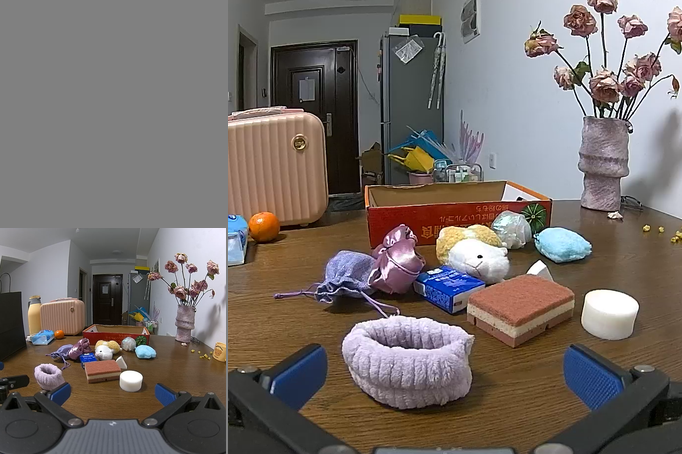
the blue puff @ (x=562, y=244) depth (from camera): 21.3 inches.
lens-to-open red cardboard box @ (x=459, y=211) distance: 24.1 inches.
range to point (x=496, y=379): 11.4 inches.
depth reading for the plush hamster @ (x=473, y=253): 18.0 inches.
